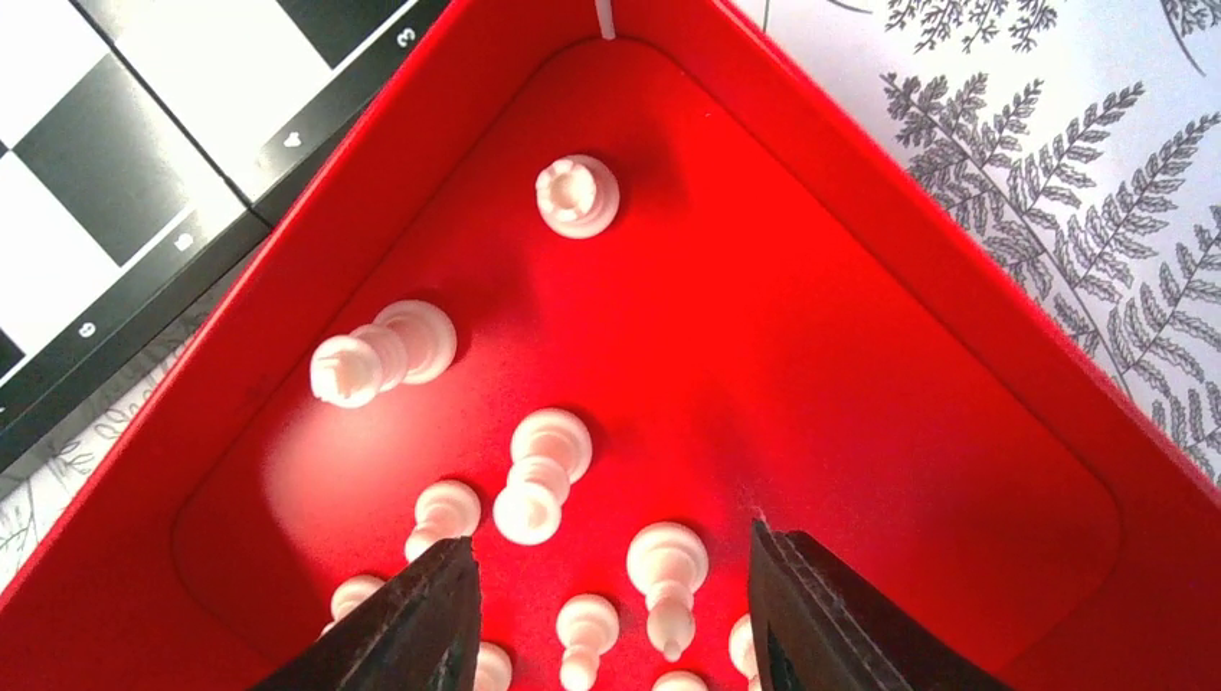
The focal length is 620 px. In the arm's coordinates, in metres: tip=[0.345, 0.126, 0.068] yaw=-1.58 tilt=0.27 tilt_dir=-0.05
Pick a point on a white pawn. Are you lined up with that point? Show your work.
White pawn: at (667, 553)
Spot straight below the gripper: (626, 452)
Error right in the image ≈ 0.009 m
Error up in the image ≈ -0.023 m
Image right, in the arm's axes = (cos(yaw), sin(yaw)) = (cos(-1.58), sin(-1.58)) = (-0.009, -1.000)
Image up, in the arm's axes = (-sin(yaw), cos(yaw)) = (1.000, -0.009)
Move = error right * image right + error up * image up = 0.009 * (-0.009, -1.000) + (-0.023) * (1.000, -0.009) = (-0.023, -0.009) m
Goal = tip + move = (0.345, 0.126) + (-0.023, -0.009) = (0.322, 0.117) m
Distance to move = sqrt((-0.023)^2 + (-0.009)^2) = 0.025 m
Lined up (within 0.02 m)? 0.025 >= 0.02, so no
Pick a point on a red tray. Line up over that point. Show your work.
Red tray: at (815, 375)
Spot straight below the gripper: (626, 452)
Error right in the image ≈ 0.045 m
Error up in the image ≈ 0.018 m
Image right, in the arm's axes = (cos(yaw), sin(yaw)) = (cos(-1.58), sin(-1.58)) = (-0.009, -1.000)
Image up, in the arm's axes = (-sin(yaw), cos(yaw)) = (1.000, -0.009)
Move = error right * image right + error up * image up = 0.045 * (-0.009, -1.000) + 0.018 * (1.000, -0.009) = (0.018, -0.045) m
Goal = tip + move = (0.345, 0.126) + (0.018, -0.045) = (0.363, 0.081) m
Distance to move = sqrt(0.018^2 + (-0.045)^2) = 0.048 m
Lined up before the move (within 0.02 m)? 0.048 >= 0.02, so no
